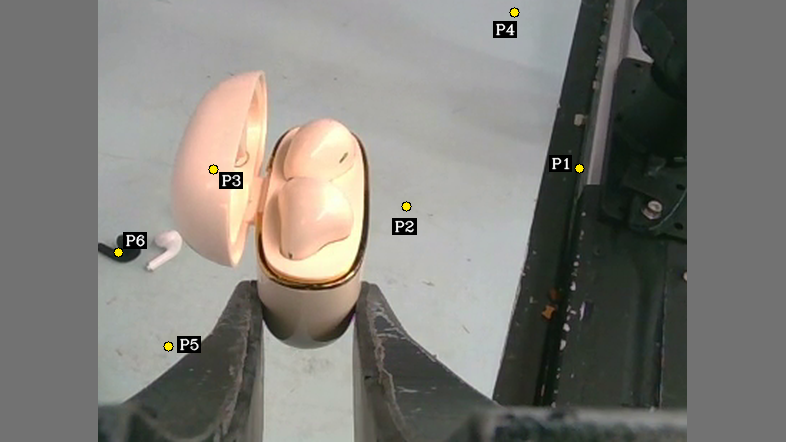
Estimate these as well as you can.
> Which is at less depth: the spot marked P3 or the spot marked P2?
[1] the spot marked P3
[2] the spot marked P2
1
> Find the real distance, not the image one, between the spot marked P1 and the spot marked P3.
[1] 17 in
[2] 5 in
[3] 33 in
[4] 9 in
1
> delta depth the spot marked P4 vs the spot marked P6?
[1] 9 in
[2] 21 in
1
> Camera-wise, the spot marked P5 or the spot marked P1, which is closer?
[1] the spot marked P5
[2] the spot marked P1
1
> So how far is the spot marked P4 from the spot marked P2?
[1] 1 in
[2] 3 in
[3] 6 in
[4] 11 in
4
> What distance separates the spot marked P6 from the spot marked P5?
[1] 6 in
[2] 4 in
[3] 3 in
3
